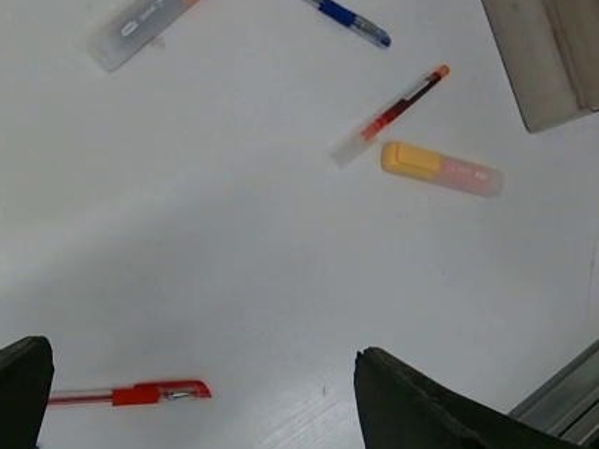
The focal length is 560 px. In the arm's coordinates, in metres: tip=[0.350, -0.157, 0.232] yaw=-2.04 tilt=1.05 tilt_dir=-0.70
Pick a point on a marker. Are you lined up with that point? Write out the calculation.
Marker: at (362, 137)
Spot straight below the gripper: (86, 356)
Gap right in the picture ≈ 0.203 m
Gap up in the picture ≈ 0.172 m
Picture right, in the arm's axes = (cos(yaw), sin(yaw)) = (cos(-2.04), sin(-2.04)) = (-0.452, -0.892)
Picture up, in the arm's axes = (-sin(yaw), cos(yaw)) = (0.892, -0.452)
Move = gap right × picture right + gap up × picture up = 0.203 × (-0.452, -0.892) + 0.172 × (0.892, -0.452) = (0.062, -0.259) m
New position = tip + move = (0.350, -0.157) + (0.062, -0.259) = (0.412, -0.416) m
Length of the move = √(0.062² + (-0.259)²) = 0.266 m
Lined up (within 0.02 m)? 0.266 ≥ 0.02, so no
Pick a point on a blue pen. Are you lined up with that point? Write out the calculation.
Blue pen: at (325, 4)
Spot straight below the gripper: (86, 356)
Gap right in the picture ≈ 0.166 m
Gap up in the picture ≈ 0.269 m
Picture right, in the arm's axes = (cos(yaw), sin(yaw)) = (cos(-2.04), sin(-2.04)) = (-0.452, -0.892)
Picture up, in the arm's axes = (-sin(yaw), cos(yaw)) = (0.892, -0.452)
Move = gap right × picture right + gap up × picture up = 0.166 × (-0.452, -0.892) + 0.269 × (0.892, -0.452) = (0.165, -0.270) m
New position = tip + move = (0.350, -0.157) + (0.165, -0.270) = (0.515, -0.427) m
Length of the move = √(0.165² + (-0.270)²) = 0.316 m
Lined up (within 0.02 m)? 0.316 ≥ 0.02, so no
